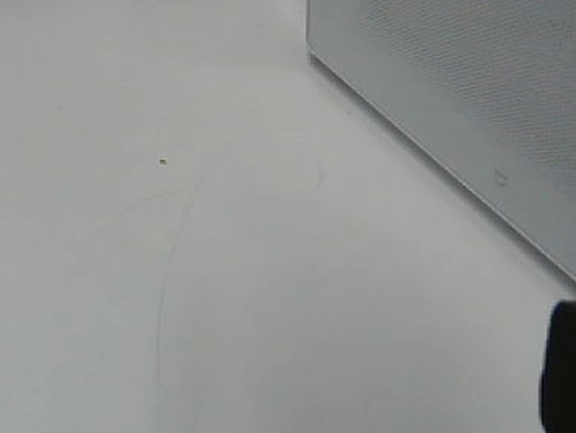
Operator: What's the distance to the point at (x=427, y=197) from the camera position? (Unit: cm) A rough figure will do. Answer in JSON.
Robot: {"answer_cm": 48}
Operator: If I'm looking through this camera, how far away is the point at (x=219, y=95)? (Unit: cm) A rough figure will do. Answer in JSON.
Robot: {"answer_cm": 53}
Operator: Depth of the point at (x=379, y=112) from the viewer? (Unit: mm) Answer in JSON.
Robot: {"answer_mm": 519}
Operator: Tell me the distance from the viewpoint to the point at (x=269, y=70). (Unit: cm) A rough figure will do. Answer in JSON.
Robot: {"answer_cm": 55}
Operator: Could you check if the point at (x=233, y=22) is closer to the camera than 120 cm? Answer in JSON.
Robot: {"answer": true}
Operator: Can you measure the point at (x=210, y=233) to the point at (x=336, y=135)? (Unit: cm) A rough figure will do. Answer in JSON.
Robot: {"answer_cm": 11}
